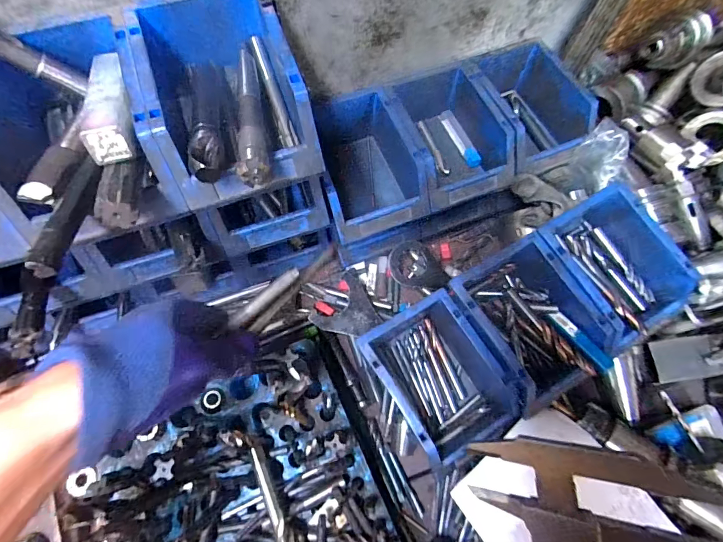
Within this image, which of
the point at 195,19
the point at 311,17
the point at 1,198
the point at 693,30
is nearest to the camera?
the point at 1,198

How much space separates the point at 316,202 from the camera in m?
0.373

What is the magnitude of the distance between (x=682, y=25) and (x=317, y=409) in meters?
0.579

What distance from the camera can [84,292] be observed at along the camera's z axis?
0.355 metres

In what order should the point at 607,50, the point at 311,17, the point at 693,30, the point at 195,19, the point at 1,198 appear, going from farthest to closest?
the point at 607,50 → the point at 693,30 → the point at 311,17 → the point at 195,19 → the point at 1,198

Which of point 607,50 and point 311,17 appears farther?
point 607,50

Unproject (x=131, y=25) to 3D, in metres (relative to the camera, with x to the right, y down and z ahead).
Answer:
(-0.167, -0.178, 0.281)

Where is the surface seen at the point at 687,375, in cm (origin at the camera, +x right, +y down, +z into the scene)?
(36.6, 11.8, 43.6)

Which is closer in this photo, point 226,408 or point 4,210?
point 4,210

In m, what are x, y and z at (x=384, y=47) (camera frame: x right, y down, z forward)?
(0.025, -0.238, 0.414)

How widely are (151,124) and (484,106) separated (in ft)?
1.119

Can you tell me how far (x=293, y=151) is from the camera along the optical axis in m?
0.287

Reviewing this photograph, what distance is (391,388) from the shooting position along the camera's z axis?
36.0 cm

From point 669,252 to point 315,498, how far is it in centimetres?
41.4

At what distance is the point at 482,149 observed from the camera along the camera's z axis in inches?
18.26

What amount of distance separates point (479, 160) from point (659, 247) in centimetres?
20.6

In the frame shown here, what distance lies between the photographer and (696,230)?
0.475 meters

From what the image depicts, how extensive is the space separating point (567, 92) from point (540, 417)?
0.367m

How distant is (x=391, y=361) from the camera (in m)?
0.426

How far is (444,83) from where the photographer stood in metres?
0.462

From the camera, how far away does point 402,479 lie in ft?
1.359

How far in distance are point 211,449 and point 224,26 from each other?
0.378m

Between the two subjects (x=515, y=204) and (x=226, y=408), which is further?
(x=515, y=204)
